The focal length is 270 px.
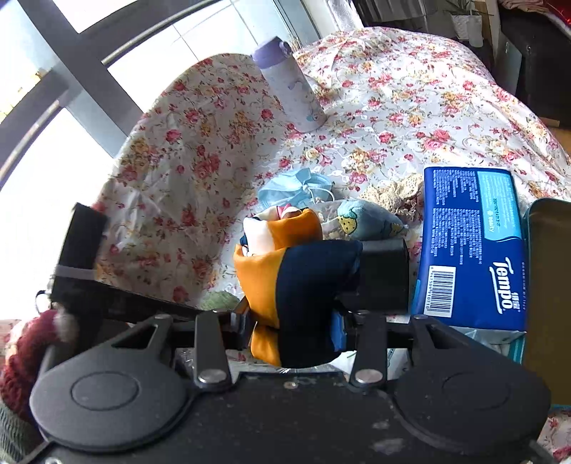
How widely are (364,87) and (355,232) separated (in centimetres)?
39.7

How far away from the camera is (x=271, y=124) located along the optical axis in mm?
478

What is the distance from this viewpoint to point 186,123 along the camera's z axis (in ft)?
1.230

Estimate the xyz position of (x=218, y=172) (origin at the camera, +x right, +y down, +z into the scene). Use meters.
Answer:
(-0.120, -0.101, 0.414)

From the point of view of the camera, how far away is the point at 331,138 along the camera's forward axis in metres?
0.417

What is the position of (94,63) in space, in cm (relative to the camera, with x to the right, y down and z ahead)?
(-38.6, -33.5, 32.7)

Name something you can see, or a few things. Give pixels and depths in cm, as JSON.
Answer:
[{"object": "blue tissue pack", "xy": [471, 243], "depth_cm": 17.3}, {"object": "orange-and-navy toy", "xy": [296, 278], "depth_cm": 9.8}, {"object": "bottle", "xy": [289, 89], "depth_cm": 39.6}]

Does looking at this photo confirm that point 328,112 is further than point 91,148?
No

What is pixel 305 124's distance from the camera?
45.0 centimetres

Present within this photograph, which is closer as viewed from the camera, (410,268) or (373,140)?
(410,268)

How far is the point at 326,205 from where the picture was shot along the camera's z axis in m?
0.249

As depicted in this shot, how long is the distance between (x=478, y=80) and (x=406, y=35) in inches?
13.95

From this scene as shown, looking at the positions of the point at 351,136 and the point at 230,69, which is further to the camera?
the point at 230,69

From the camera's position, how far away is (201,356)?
63 millimetres

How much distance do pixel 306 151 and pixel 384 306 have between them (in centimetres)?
29.6

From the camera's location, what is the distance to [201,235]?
383mm

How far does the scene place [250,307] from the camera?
0.112 metres

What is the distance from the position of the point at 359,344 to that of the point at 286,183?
0.912ft
